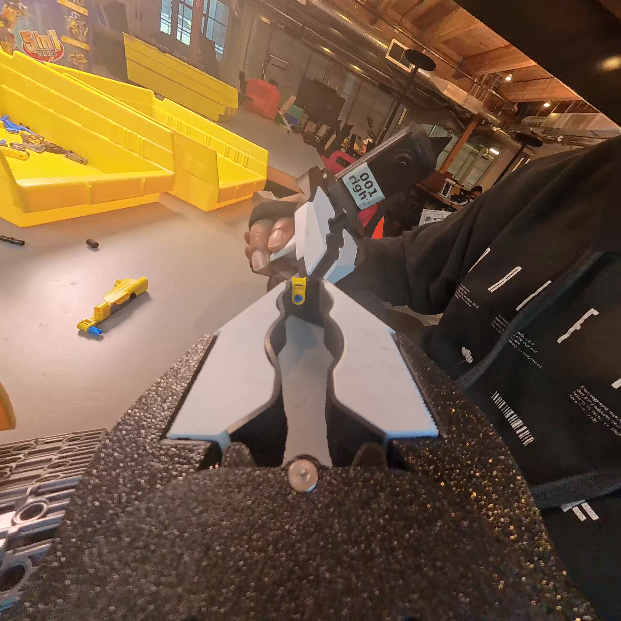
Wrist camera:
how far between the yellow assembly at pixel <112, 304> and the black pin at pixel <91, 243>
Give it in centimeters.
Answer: About 11 cm, straight-line.
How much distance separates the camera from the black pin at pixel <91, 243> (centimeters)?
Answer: That's 27 cm.
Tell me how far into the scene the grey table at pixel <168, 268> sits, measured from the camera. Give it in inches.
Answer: Around 12 in.
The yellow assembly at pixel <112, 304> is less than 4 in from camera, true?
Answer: No.
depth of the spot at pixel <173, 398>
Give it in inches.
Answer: The depth is 3 in.
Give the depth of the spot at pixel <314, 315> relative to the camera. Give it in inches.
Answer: Around 13 in.
